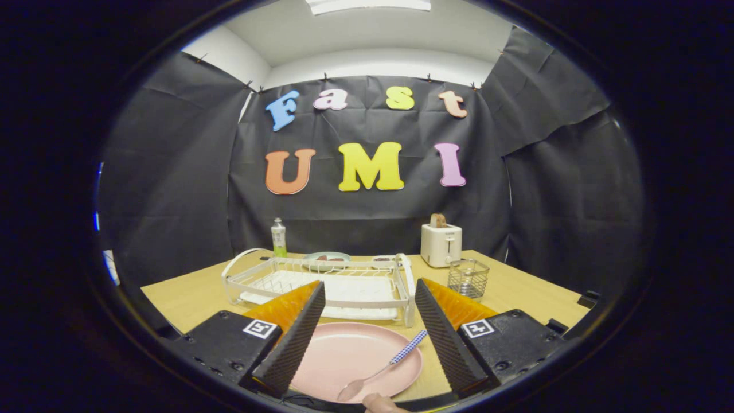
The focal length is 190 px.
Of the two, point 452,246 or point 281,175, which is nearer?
point 452,246

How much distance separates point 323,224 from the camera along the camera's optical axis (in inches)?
37.59

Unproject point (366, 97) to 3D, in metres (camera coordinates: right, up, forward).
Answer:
(-0.037, 0.862, 1.000)

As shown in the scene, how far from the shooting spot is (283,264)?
1.986 ft

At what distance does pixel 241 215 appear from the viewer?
2.954 ft

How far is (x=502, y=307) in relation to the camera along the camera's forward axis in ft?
0.865

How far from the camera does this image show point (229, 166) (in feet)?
2.847

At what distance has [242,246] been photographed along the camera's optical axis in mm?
883

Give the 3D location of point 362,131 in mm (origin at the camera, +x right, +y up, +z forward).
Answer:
(-60, 540, 990)

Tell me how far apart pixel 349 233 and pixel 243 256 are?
1.860ft

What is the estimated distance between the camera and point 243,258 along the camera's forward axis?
0.671 metres

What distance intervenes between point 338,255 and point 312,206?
347 millimetres

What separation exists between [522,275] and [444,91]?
140.8 centimetres

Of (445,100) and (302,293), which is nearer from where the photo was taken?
(302,293)

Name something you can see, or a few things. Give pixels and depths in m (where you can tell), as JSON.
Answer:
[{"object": "white dish rack", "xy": [359, 288], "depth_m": 0.445}, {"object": "green bottle", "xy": [278, 237], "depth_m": 0.672}, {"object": "small bowl", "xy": [386, 259]}, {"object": "wooden bench", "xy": [188, 295]}, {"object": "pink plate", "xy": [350, 358]}, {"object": "spoon", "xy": [408, 348]}]

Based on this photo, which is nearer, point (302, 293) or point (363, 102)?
point (302, 293)

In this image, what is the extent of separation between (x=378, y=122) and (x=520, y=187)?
976 mm

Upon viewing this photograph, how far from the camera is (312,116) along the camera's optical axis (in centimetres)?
97.9
